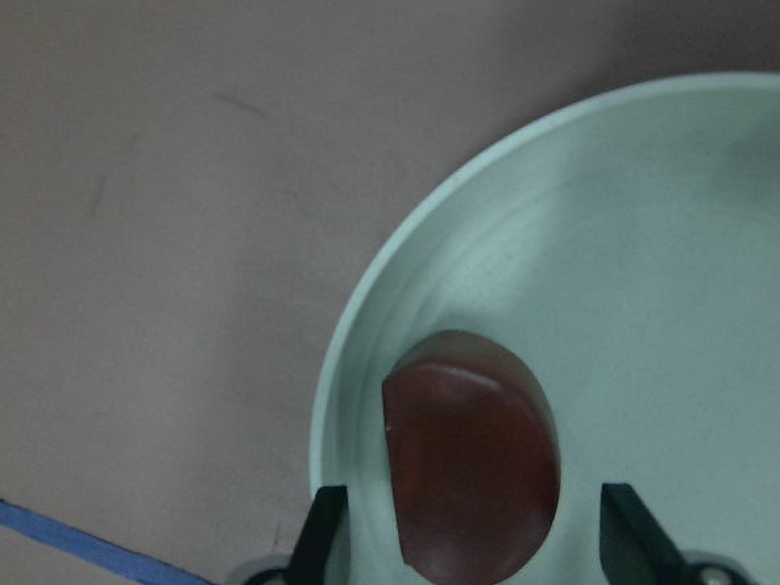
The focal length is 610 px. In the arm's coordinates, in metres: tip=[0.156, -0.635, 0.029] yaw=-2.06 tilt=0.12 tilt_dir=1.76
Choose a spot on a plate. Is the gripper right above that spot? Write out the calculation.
Plate: at (646, 241)
Going straight down, the gripper lands at: (472, 514)
Gap right in the picture ≈ 0.046 m
Gap up in the picture ≈ 0.070 m
Picture right, in the arm's axes = (cos(yaw), sin(yaw)) = (cos(-2.06), sin(-2.06)) = (-0.470, -0.883)
Picture up, in the arm's axes = (-sin(yaw), cos(yaw)) = (0.883, -0.470)
Move = gap right × picture right + gap up × picture up = 0.046 × (-0.470, -0.883) + 0.070 × (0.883, -0.470) = (0.040, -0.074) m
Goal = tip + move = (0.156, -0.635) + (0.040, -0.074) = (0.196, -0.709) m
Distance to move = √(0.040² + (-0.074)²) = 0.084 m
Lined up (within 0.02 m)? 0.084 ≥ 0.02, so no
